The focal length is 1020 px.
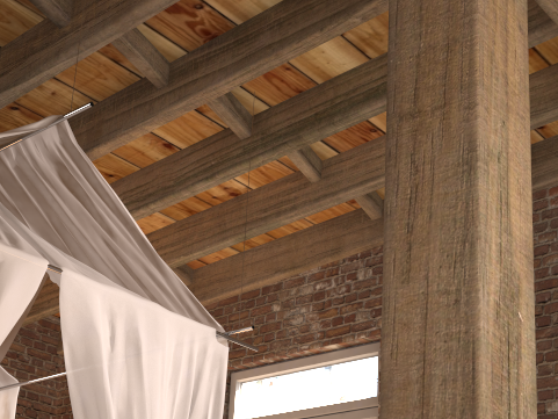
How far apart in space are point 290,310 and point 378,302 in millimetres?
692

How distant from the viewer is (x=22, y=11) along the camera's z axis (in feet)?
15.6

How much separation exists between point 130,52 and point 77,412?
1.85 meters

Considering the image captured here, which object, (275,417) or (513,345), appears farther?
(275,417)

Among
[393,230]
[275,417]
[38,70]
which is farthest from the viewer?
[275,417]

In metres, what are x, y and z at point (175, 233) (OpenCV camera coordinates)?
(-0.65, 0.16, 6.50)

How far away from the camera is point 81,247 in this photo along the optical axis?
13.9ft

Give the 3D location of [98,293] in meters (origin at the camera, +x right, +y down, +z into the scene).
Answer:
(-0.66, 0.30, 3.74)

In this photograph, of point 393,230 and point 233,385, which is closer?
point 393,230

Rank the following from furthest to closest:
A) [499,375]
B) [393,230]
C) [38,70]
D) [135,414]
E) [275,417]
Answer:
[275,417]
[38,70]
[135,414]
[393,230]
[499,375]

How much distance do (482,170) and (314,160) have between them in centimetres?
321

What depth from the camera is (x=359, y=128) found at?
555cm

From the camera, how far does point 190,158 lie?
568 cm

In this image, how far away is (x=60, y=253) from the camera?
4.04m

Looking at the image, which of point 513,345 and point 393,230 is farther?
point 393,230

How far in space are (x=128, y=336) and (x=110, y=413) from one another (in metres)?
0.33

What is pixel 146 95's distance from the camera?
5104 millimetres

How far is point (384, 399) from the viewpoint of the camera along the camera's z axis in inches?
97.5

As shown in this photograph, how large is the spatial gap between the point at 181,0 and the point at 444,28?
2101 millimetres

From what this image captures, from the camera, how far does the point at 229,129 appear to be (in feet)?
18.2

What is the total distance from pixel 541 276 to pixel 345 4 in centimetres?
191

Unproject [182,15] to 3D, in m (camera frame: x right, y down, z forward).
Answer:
(-0.43, -0.85, 4.76)

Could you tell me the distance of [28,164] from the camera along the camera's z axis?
4.11m
